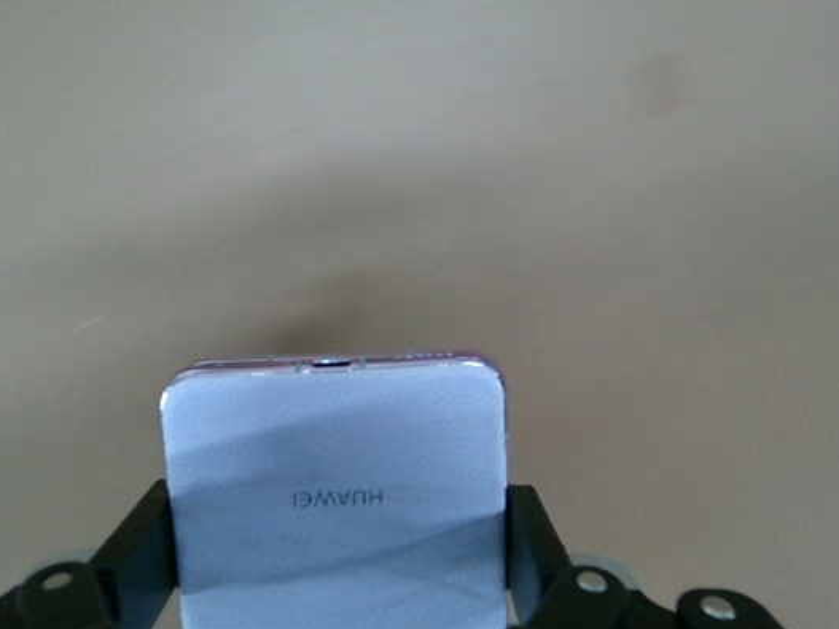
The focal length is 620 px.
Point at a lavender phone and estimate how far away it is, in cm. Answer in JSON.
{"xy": [338, 486], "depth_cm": 13.1}
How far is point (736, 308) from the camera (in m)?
0.350
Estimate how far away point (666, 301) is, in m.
0.345
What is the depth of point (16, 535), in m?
0.344
